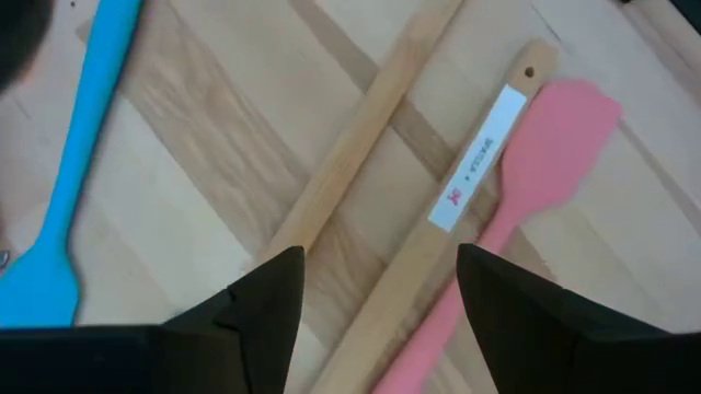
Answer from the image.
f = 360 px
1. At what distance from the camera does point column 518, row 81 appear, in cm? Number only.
16.8
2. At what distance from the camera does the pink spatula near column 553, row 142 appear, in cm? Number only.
16.6
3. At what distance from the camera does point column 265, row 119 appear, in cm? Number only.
17.0
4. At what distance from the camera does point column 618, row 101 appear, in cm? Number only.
16.7
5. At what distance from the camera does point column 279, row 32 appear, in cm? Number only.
17.2
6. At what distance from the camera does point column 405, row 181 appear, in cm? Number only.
16.8
